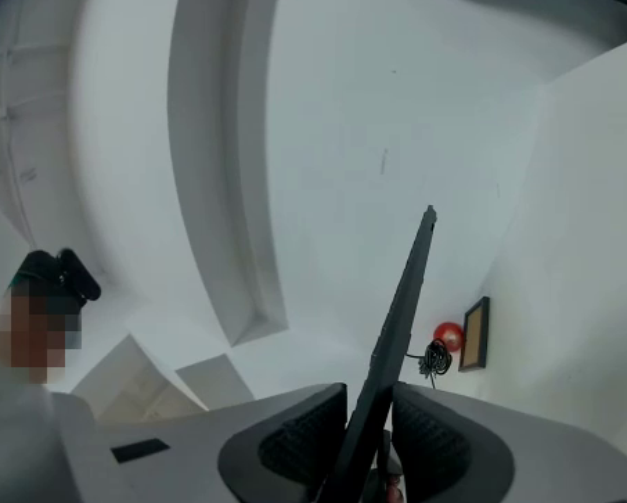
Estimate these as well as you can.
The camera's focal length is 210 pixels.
Tell me how far it is between point (334, 219) and point (269, 304). Report lengths in mm. My estimate is 449mm.
Which one's nearer, point (280, 352) or point (490, 172)? Should be point (490, 172).
If you measured from the camera, how much farther would point (396, 208) be than point (486, 143), in mm? By about 141mm.
